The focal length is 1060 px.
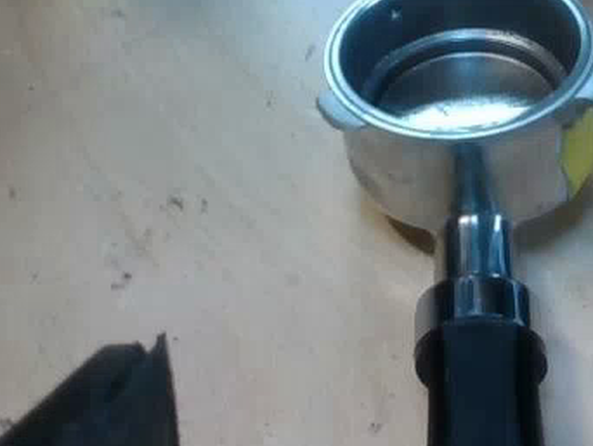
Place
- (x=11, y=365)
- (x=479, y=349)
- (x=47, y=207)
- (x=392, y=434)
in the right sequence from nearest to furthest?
(x=479, y=349) < (x=392, y=434) < (x=11, y=365) < (x=47, y=207)

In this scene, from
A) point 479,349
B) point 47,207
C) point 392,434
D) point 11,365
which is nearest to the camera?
point 479,349

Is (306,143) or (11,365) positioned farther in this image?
(306,143)

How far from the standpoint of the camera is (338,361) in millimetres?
229

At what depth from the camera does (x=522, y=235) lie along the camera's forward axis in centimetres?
24.2

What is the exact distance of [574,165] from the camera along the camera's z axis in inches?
8.90

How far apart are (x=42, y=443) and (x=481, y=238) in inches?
5.43

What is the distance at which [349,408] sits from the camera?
0.222 m

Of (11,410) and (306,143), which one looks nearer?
(11,410)

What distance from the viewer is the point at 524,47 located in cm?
24.6

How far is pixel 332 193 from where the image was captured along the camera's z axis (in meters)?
0.257

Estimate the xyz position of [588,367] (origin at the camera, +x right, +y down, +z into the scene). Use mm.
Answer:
(61, 30, 219)

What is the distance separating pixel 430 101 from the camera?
0.249m

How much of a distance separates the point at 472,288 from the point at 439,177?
0.026m

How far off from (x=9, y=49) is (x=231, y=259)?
0.101 meters

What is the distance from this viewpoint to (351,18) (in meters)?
0.234

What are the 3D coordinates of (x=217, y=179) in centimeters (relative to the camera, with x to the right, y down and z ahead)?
(-1.9, -1.1, 26.4)

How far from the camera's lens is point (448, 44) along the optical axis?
0.831 feet

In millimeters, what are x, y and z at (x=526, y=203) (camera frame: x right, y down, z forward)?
(50, -4, 228)

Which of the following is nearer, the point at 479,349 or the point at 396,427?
the point at 479,349

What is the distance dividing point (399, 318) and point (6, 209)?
102 millimetres

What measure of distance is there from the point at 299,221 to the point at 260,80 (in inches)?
1.94
